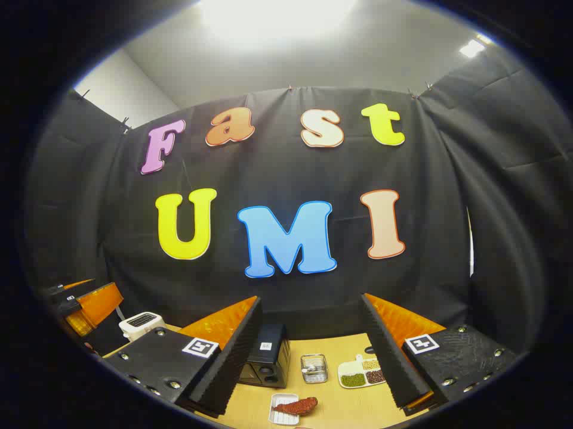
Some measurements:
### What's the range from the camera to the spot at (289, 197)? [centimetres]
65.1 cm.

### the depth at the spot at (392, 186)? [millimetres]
626 mm.

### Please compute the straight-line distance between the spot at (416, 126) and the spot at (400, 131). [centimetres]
11.4 cm.

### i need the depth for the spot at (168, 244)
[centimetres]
65.5 cm.

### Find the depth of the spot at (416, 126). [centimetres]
63.9 cm.

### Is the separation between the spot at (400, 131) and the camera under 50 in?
Yes.

